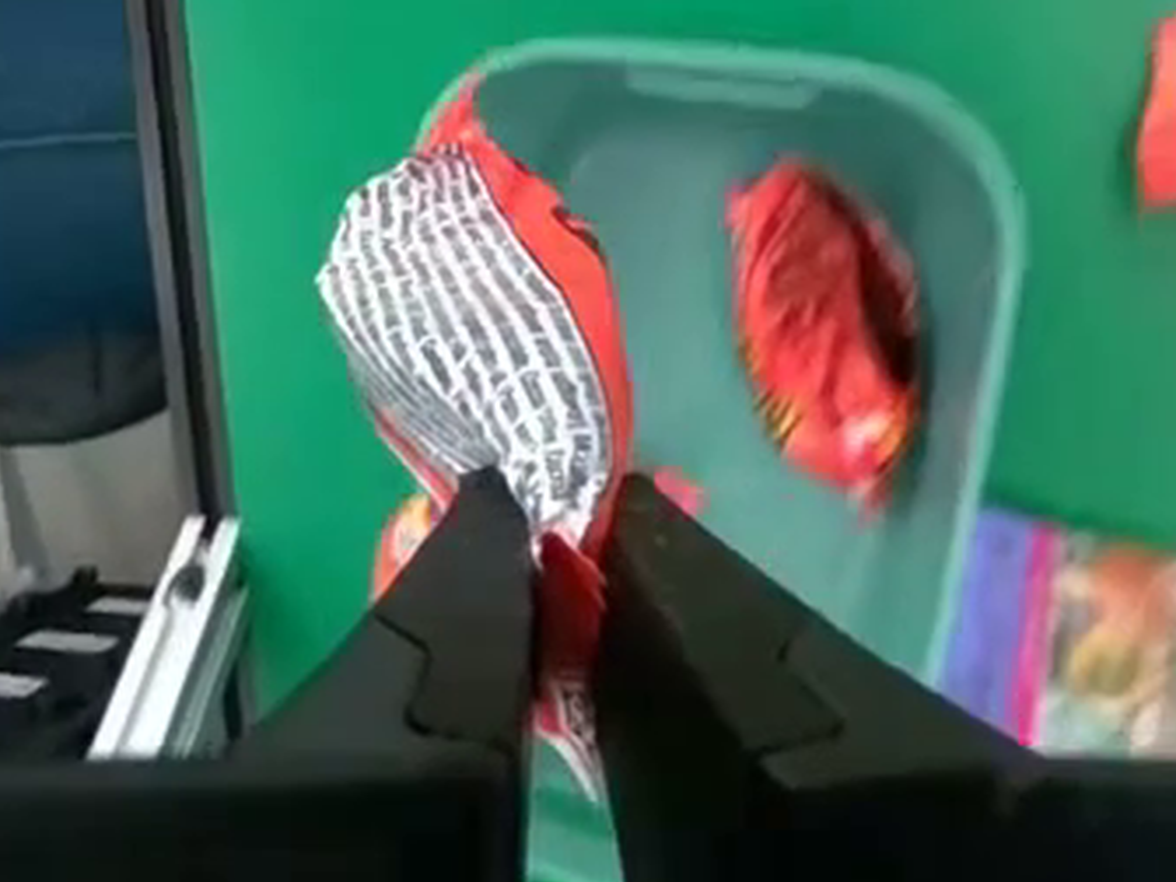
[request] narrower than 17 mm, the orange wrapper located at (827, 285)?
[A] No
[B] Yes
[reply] A
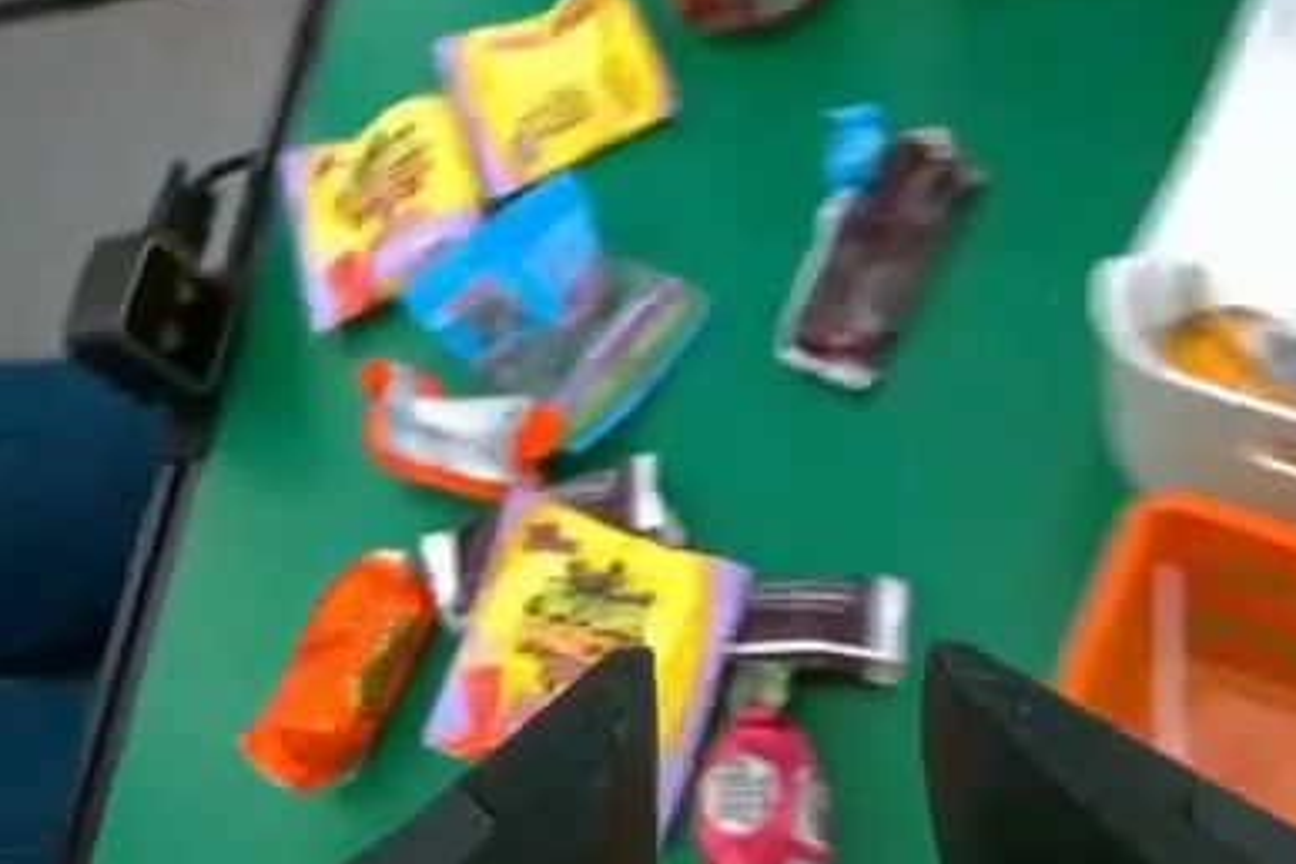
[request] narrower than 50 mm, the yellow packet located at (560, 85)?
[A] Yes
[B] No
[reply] B
